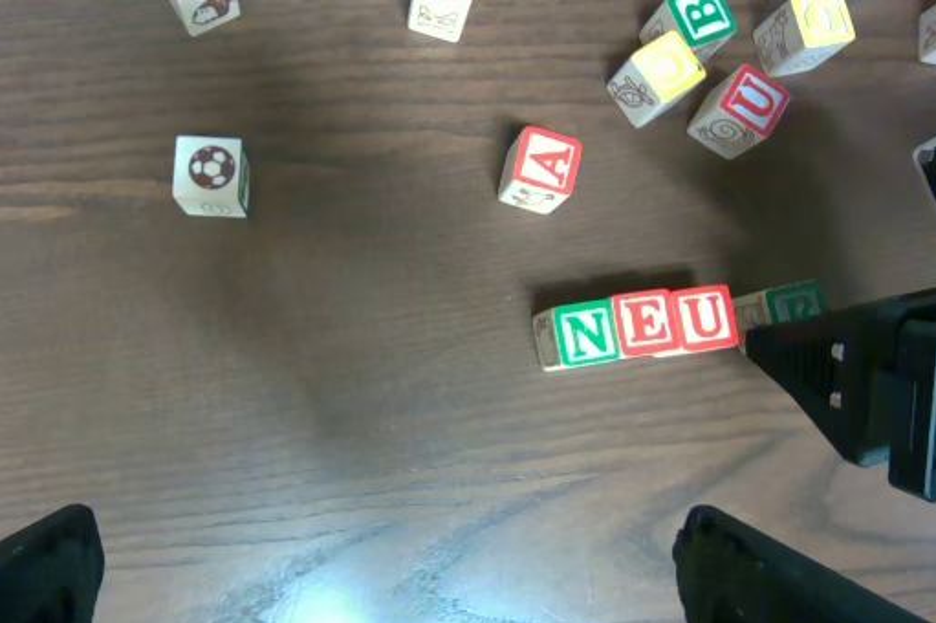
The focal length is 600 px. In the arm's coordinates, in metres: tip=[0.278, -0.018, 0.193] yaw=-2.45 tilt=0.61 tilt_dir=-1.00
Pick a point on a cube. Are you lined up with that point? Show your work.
Cube: pixel (543, 169)
Spot straight below the gripper: (346, 461)
Offset right in the image ≈ 0.092 m
Offset up in the image ≈ 0.141 m
Image right, in the arm's axes = (cos(yaw), sin(yaw)) = (cos(-2.45), sin(-2.45)) = (-0.770, -0.638)
Image up, in the arm's axes = (-sin(yaw), cos(yaw)) = (0.638, -0.770)
Move = offset right × image right + offset up × image up = 0.092 × (-0.770, -0.638) + 0.141 × (0.638, -0.770) = (0.019, -0.167) m
Goal = tip + move = (0.278, -0.018) + (0.019, -0.167) = (0.297, -0.185) m
Distance to move = √(0.019² + (-0.167)²) = 0.168 m
Lined up (within 0.02 m)? 0.168 ≥ 0.02, so no
